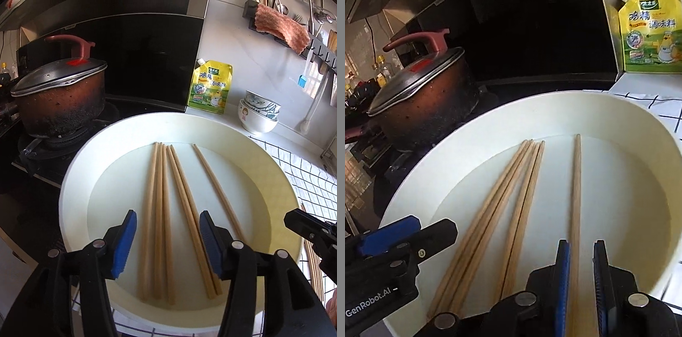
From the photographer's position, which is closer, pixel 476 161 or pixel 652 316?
pixel 652 316

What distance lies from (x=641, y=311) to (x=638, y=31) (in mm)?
489

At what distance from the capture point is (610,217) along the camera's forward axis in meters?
0.20

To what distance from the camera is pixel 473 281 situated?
213 mm

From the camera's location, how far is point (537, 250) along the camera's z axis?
211 millimetres

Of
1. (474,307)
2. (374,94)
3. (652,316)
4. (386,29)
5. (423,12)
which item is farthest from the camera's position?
(386,29)

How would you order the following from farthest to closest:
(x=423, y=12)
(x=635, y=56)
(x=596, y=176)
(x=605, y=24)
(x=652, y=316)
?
(x=423, y=12) > (x=635, y=56) > (x=605, y=24) > (x=596, y=176) > (x=652, y=316)

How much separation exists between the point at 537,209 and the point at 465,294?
105 mm

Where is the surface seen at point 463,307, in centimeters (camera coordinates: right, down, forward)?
(-5.0, 11.6, 19.7)

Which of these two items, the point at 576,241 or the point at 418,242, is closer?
the point at 418,242

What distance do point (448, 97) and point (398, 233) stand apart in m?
0.23

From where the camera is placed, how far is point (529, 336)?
0.06 meters

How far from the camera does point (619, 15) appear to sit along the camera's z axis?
403mm

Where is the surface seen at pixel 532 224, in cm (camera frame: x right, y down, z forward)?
(1.6, 5.1, 23.3)

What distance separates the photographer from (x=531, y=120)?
0.32 meters

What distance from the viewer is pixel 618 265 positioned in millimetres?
169

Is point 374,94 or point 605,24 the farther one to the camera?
point 374,94

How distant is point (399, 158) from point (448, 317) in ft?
1.28

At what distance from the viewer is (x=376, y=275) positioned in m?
0.10

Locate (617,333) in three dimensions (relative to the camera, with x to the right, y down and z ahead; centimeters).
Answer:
(2.8, 4.8, 5.9)

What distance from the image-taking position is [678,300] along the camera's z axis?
0.15 metres

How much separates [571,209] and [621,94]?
0.25 m

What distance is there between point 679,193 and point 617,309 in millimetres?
121
